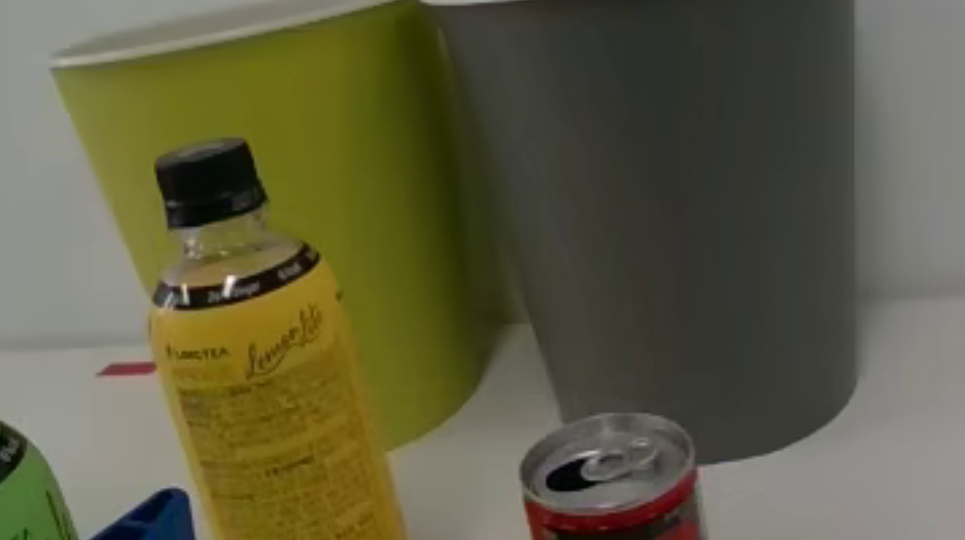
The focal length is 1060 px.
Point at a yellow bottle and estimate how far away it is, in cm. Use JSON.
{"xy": [285, 471], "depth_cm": 33.8}
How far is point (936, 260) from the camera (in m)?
0.616
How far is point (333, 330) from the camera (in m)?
0.345
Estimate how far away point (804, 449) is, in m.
0.488
